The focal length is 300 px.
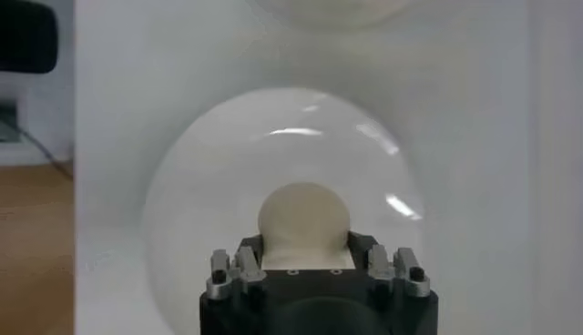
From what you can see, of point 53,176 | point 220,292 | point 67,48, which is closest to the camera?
point 220,292

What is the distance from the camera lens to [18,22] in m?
0.67

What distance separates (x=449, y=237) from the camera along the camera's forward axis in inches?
15.04

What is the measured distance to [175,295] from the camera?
1.009ft

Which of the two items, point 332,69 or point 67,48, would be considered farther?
point 67,48

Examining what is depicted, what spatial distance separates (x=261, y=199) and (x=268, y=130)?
2.96 inches

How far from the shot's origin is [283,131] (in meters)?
0.33

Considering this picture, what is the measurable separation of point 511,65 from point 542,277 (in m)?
0.30

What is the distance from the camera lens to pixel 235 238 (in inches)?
12.59

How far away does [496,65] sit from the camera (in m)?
0.40

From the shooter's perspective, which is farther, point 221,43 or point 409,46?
point 409,46

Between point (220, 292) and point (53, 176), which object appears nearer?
point (220, 292)

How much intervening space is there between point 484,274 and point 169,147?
0.42 m

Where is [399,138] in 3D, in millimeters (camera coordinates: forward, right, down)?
(363, 128, -41)

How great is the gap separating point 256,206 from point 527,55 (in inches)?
16.85

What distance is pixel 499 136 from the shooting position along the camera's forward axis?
404mm

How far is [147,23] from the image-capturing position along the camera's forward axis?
305mm

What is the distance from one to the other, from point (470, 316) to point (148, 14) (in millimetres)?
529

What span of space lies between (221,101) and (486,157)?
1.147 ft

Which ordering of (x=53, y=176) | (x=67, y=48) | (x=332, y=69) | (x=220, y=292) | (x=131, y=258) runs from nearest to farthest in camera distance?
(x=220, y=292) < (x=131, y=258) < (x=332, y=69) < (x=67, y=48) < (x=53, y=176)

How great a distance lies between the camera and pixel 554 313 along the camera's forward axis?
0.42m

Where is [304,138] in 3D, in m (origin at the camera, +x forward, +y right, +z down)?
(0.335, 0.012, -0.038)

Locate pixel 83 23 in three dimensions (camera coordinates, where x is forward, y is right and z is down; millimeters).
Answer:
(293, -207, -148)
